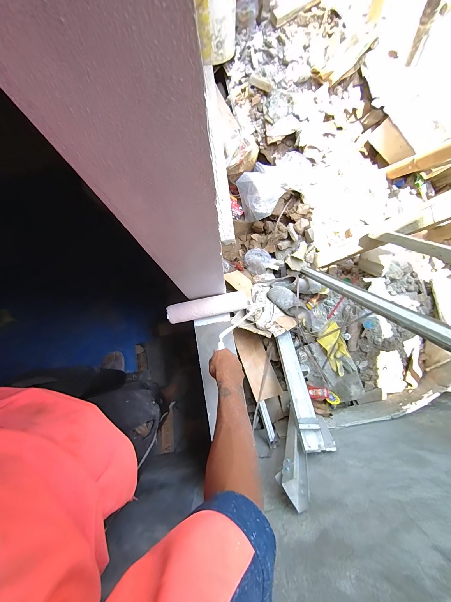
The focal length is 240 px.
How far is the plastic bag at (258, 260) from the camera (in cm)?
147.0
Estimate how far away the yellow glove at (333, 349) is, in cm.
126.8
